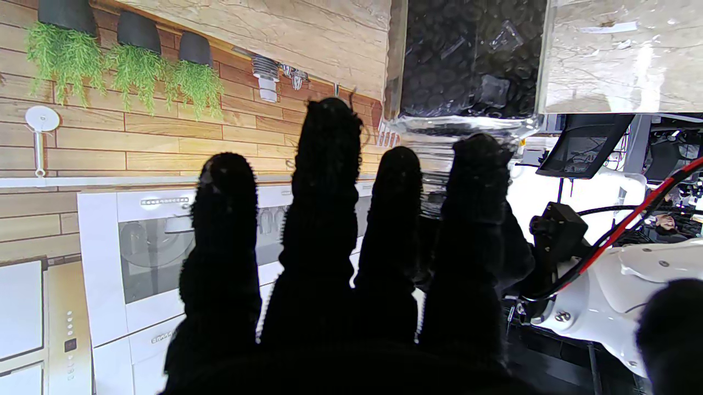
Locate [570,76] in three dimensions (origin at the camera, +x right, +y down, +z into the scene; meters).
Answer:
(0.347, -0.190, 0.470)

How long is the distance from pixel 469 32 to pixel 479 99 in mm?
41

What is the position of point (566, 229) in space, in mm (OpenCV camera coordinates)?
(174, 27, 241)

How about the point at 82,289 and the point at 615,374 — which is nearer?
the point at 82,289

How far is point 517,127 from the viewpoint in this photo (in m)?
0.193

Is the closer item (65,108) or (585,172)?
(65,108)

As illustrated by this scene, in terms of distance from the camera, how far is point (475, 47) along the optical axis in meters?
0.182

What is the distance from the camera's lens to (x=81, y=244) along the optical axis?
0.403 metres

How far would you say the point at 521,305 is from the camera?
10.50 inches

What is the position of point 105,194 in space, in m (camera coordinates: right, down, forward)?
(-0.349, -0.002, 0.421)

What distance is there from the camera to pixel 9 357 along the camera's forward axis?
1.129ft

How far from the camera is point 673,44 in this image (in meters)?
0.318

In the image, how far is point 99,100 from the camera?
41.1 cm

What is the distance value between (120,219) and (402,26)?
1.526 feet

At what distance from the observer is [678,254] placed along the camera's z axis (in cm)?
24.5

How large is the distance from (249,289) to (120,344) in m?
0.506

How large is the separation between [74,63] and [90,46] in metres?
0.031

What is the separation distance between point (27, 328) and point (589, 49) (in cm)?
76.1

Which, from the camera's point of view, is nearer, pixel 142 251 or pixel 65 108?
pixel 65 108

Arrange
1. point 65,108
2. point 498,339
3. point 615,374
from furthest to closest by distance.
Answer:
point 615,374 → point 65,108 → point 498,339

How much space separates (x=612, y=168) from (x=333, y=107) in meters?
2.450

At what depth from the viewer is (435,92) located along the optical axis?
0.645 feet

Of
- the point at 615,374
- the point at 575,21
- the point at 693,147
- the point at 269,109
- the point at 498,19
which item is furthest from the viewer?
the point at 615,374
